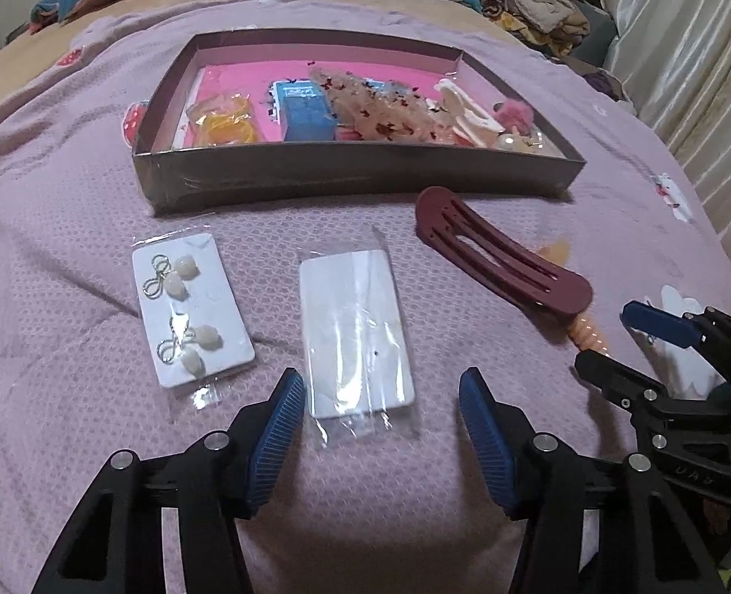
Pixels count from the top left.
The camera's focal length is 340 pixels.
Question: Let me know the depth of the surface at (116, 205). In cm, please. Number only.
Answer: 15

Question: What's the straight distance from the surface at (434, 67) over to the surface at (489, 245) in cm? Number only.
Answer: 29

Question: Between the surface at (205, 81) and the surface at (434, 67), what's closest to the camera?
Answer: surface at (205, 81)

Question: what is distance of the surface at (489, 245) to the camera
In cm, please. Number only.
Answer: 18

